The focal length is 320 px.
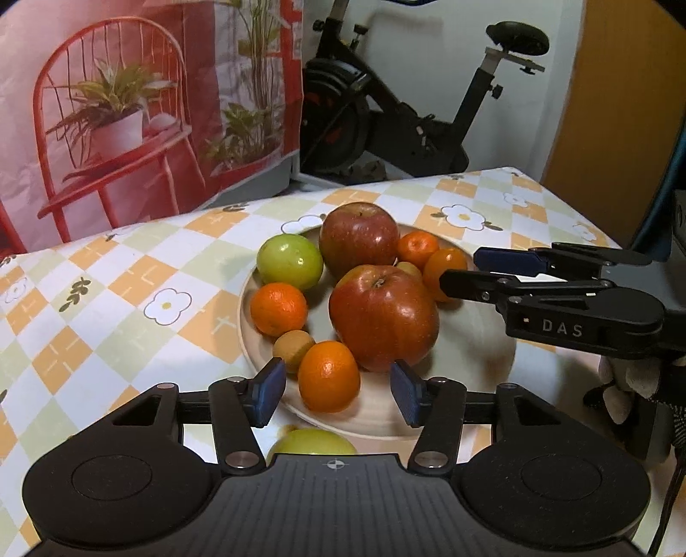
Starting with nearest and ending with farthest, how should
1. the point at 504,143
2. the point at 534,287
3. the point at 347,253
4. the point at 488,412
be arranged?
1. the point at 488,412
2. the point at 534,287
3. the point at 347,253
4. the point at 504,143

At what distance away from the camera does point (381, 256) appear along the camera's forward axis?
226mm

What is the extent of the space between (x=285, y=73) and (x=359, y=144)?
41.5cm

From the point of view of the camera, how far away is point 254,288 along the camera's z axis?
0.743ft

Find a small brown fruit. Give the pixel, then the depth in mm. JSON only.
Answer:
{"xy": [293, 349], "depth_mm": 186}

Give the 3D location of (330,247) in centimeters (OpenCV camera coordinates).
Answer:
(-0.4, -3.0, 22.8)

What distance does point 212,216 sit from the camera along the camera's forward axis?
33.8 centimetres

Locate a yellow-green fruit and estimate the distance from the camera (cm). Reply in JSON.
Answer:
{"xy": [310, 441], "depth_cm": 13.2}

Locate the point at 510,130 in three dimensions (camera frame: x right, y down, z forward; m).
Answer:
(0.721, -0.657, 1.059)

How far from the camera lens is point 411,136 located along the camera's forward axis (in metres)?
1.05

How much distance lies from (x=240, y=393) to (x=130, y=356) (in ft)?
0.54

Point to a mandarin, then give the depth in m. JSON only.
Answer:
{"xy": [329, 376], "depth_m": 0.168}

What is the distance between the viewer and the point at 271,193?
1.19 m

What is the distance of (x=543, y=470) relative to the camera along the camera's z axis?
0.156 feet

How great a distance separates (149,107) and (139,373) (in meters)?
0.69

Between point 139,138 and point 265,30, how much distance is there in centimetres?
52.7

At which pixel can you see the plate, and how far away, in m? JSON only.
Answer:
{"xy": [457, 355], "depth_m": 0.212}

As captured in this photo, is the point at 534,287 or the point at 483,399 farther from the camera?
the point at 534,287

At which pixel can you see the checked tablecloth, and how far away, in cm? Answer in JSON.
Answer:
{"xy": [107, 300], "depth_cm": 24.0}

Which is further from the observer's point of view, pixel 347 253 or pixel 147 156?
pixel 147 156

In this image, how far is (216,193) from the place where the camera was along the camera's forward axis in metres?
0.92

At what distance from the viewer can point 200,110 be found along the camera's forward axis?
2.352ft
